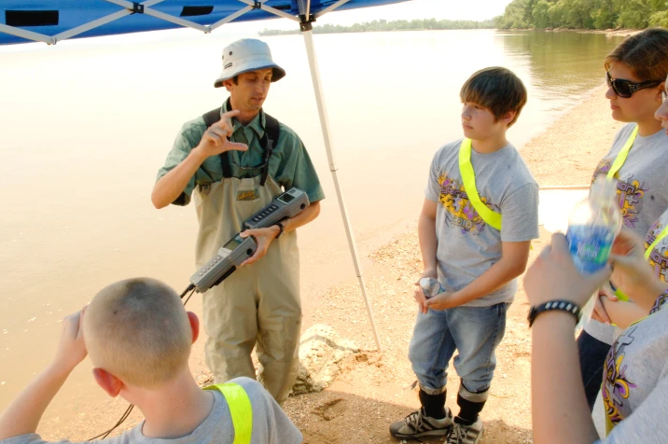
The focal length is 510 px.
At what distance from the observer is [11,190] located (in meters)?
9.54

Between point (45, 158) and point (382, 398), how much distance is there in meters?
11.1

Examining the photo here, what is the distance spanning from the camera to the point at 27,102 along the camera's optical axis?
62.8 feet

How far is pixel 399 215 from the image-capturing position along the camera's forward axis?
829cm

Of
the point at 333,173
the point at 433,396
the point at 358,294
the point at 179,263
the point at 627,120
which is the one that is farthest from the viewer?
the point at 179,263

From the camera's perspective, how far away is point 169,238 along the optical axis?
24.5ft

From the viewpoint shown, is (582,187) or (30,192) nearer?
(582,187)

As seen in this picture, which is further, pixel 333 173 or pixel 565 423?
pixel 333 173

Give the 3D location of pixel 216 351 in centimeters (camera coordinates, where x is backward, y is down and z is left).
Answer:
(-270, 69, 62)

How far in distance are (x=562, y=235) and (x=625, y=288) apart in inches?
16.5

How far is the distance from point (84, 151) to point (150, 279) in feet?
40.2

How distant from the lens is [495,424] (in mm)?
3149

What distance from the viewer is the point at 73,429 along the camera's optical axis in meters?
4.00

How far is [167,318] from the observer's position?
52.3 inches

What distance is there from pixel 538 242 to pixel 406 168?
5.11 meters

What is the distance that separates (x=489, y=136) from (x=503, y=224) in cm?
41

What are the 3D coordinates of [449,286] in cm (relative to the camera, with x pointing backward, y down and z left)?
(-258, 33, -59)

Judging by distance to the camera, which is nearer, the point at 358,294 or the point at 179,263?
the point at 358,294

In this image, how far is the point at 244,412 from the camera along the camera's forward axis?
1430mm

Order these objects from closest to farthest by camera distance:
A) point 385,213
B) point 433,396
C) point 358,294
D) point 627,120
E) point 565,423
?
point 565,423, point 627,120, point 433,396, point 358,294, point 385,213

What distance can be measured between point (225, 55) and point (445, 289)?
164 centimetres

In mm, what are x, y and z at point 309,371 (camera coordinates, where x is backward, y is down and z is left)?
(-3744, 1105, 183)

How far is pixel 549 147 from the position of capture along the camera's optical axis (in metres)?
11.8
